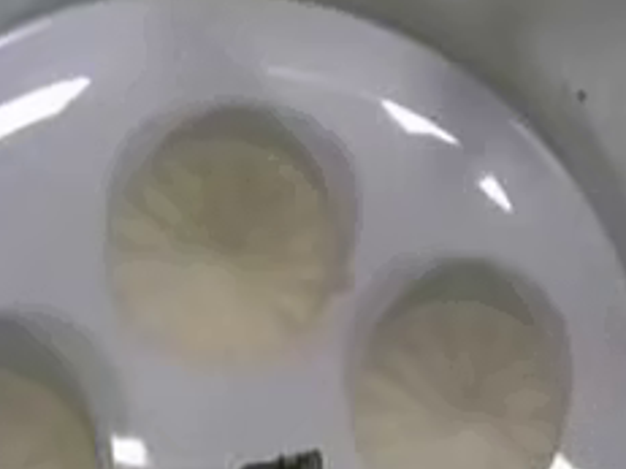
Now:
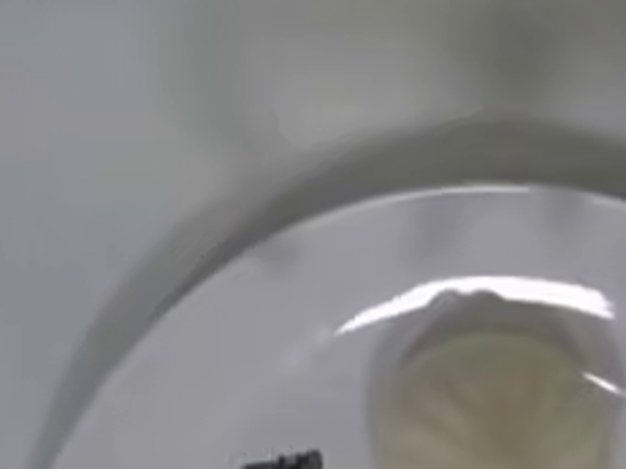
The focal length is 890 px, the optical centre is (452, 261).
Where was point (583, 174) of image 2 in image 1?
[328, 2]
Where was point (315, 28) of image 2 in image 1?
out of view
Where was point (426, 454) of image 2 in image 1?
[141, 249]
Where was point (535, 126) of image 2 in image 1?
out of view
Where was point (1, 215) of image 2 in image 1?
out of view
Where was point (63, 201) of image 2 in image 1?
out of view
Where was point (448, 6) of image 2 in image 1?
out of view
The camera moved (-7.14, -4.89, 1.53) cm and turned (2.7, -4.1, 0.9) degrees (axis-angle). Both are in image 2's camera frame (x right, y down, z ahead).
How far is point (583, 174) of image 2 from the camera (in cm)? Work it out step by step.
Same point in image 1: (328, 2)
Lens distortion: small
Corrected for the turn = (328, 2) rotated by (-2.7, 4.1, -0.9) degrees = (390, 50)
Shift in x = 390 − 583 = -193 px
Pixels from centre = 390 − 452 = -62 px
Depth = (focal length × move right − pixels from centre × move ahead) ÷ shift = (890 × (-7.14) − (-62) × 1.53) ÷ (-193) = (-6354.6 − (-94.86)) ÷ (-193) = -6259.74 ÷ (-193) = 32.4 cm
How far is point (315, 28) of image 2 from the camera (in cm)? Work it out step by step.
Same point in image 1: out of view, so can't triangulate
Estimated depth ≈ 31.6 cm
